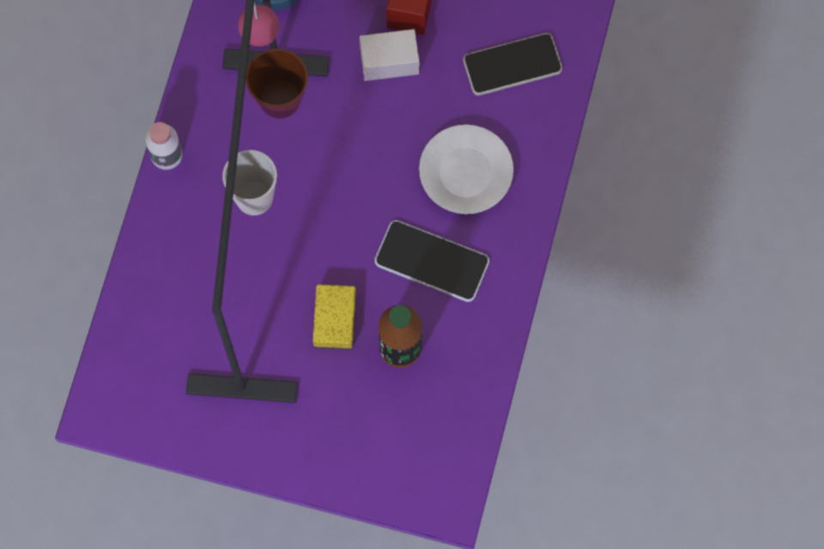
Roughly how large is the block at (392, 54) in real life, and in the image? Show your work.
Physical size ~ 8.5 cm
Edge pixels: (361, 58), (417, 51)
Size in pixels = sqrt((417 - 361)**2 + (58 - 51)**2) = 56 px
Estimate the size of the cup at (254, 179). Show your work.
Physical size ~ 8.7 cm
Edge pixels: (251, 214), (258, 151)
Size in pixels = sqrt((258 - 251)**2 + (214 - 151)**2) = 63 px
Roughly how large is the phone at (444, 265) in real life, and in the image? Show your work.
Physical size ~ 15.8 cm
Edge pixels: (382, 241), (481, 280)
Size in pixels = sqrt((481 - 382)**2 + (280 - 241)**2) = 106 px
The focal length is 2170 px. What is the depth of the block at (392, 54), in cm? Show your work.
Depth = focal length * physical size / size in pixels = 2170 * 8.5 / 56 = 329.4 cm
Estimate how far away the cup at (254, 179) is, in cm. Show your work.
Depth = focal length * physical size / size in pixels = 2170 * 8.7 / 63 = 299.7 cm
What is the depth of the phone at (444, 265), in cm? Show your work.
Depth = focal length * physical size / size in pixels = 2170 * 15.8 / 106 = 323.5 cm
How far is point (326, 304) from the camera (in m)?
3.169
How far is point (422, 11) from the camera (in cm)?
325.1
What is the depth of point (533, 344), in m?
4.003
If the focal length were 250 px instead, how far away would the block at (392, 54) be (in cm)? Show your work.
Depth = focal length * physical size / size in pixels = 250 * 8.5 / 56 = 37.9 cm
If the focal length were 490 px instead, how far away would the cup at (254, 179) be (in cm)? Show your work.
Depth = focal length * physical size / size in pixels = 490 * 8.7 / 63 = 67.7 cm
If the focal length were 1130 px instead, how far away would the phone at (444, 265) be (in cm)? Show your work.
Depth = focal length * physical size / size in pixels = 1130 * 15.8 / 106 = 168.4 cm
